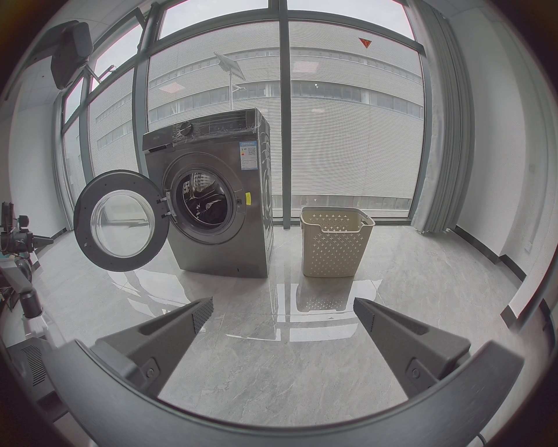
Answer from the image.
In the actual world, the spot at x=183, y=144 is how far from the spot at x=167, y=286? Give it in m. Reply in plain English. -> The spot at x=167, y=286 lies at a distance from the spot at x=183, y=144 of about 0.787 m.
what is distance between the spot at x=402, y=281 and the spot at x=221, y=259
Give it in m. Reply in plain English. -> distance from the spot at x=402, y=281 to the spot at x=221, y=259 is roughly 1.075 m
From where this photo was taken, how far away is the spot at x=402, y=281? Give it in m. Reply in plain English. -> The distance from the camera to the spot at x=402, y=281 is 0.720 m.
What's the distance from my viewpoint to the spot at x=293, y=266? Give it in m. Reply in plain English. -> The spot at x=293, y=266 lies at roughly 0.931 m from the camera.
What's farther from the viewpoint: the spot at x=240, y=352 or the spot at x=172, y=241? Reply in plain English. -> Of the two, the spot at x=240, y=352 and the spot at x=172, y=241, the farther is the spot at x=172, y=241.
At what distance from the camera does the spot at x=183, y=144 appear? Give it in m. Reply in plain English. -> The camera is separated from the spot at x=183, y=144 by 0.519 m.
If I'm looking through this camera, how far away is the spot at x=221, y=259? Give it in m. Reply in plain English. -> By my estimate, the spot at x=221, y=259 is 0.776 m from the camera.
